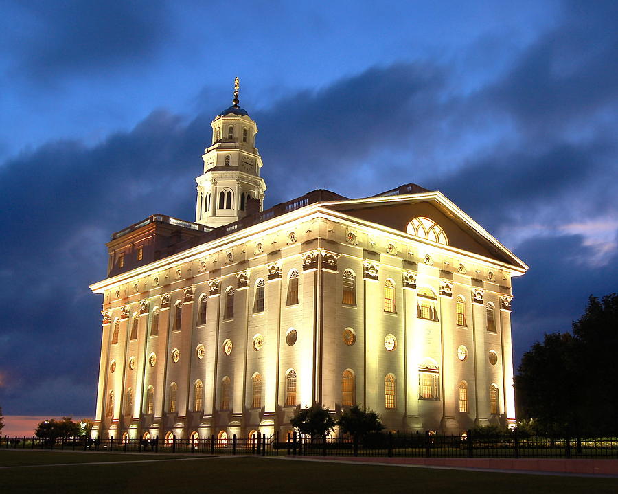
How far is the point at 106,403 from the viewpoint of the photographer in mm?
65188

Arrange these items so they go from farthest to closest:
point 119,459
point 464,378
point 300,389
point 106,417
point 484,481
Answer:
point 106,417, point 464,378, point 300,389, point 119,459, point 484,481

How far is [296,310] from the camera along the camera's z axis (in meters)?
45.7

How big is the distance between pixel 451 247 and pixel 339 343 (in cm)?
1396

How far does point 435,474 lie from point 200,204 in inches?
2241

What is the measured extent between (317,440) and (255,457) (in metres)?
8.04

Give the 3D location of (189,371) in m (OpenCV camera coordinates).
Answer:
(-9.45, 9.80, 54.53)

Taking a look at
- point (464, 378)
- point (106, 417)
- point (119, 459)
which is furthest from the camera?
point (106, 417)

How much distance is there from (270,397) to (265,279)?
8.44 metres

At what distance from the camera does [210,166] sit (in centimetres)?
7275

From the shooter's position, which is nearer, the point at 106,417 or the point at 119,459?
the point at 119,459

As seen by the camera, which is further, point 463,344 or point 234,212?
point 234,212

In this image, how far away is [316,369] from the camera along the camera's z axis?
4297 centimetres

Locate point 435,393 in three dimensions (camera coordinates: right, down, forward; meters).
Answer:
(9.16, 10.58, 50.03)

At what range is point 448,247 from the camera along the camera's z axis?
53.1 metres

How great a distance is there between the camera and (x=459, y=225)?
5559 centimetres

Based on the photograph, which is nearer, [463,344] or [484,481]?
[484,481]

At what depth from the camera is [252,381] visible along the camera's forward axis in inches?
1905

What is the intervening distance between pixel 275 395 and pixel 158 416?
16.0 meters

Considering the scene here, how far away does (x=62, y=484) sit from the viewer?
56.1ft

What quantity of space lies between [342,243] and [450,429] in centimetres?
1573

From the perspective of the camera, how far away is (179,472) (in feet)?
70.1

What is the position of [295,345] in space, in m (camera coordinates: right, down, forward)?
(-0.87, 6.44, 45.06)
